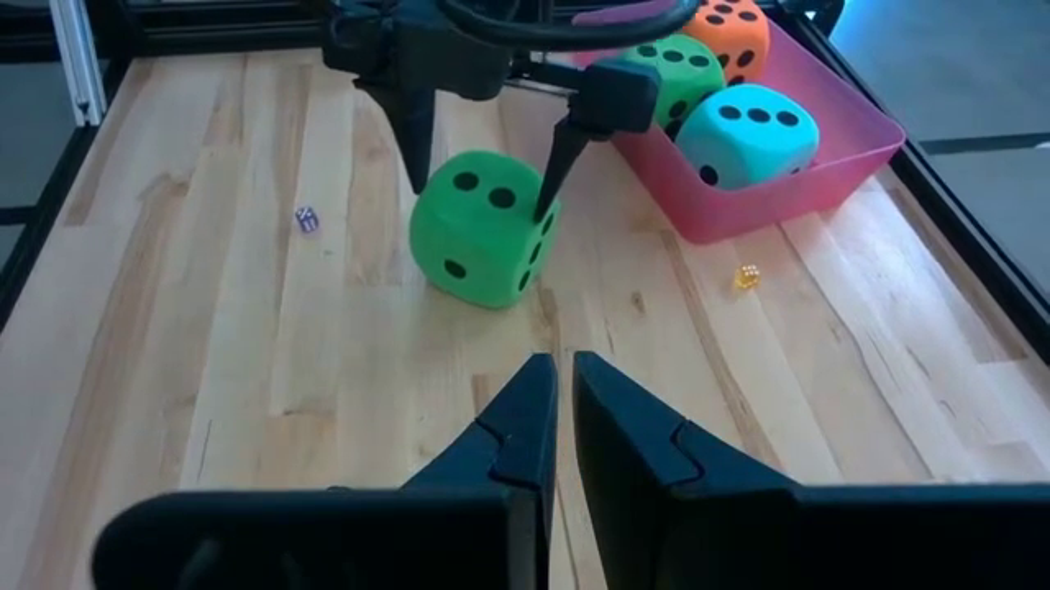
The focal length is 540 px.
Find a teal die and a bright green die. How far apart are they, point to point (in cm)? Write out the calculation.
Teal die: at (748, 136), depth ≈ 38.3 cm
Bright green die: at (479, 245), depth ≈ 33.3 cm
Gap in the image plane ≈ 20.7 cm
Depth gap = 38.3 − 33.3 = 5.0 cm
Total distance = √(gap in the image plane² + depth gap²) = √(20.7² + 5.0²) = 21.3 cm
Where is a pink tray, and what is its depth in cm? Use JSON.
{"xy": [712, 213], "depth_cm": 39.9}
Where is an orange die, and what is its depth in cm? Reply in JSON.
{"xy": [727, 25], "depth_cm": 46.2}
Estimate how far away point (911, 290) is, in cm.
41.1
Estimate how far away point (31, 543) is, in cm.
29.2
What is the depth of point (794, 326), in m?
0.389
